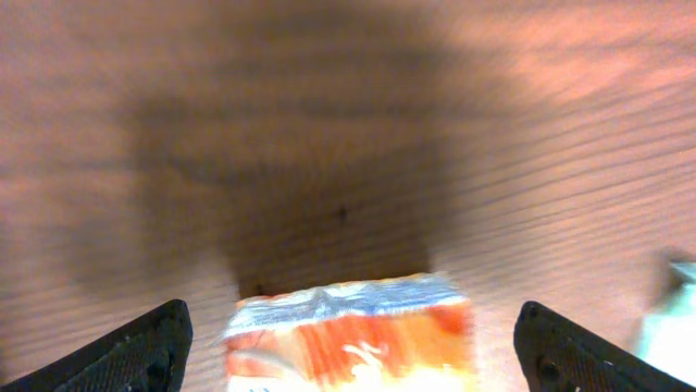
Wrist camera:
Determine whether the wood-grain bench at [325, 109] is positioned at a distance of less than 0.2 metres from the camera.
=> Yes.
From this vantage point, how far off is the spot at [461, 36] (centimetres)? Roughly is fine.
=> Roughly 12 centimetres from the viewpoint.
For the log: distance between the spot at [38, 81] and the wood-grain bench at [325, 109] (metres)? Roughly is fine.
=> About 0.09 metres.
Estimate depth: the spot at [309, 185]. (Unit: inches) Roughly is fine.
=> I'd say 5 inches.
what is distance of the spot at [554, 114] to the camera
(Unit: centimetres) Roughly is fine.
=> 13 centimetres from the camera.
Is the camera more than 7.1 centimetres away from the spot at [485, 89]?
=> Yes.
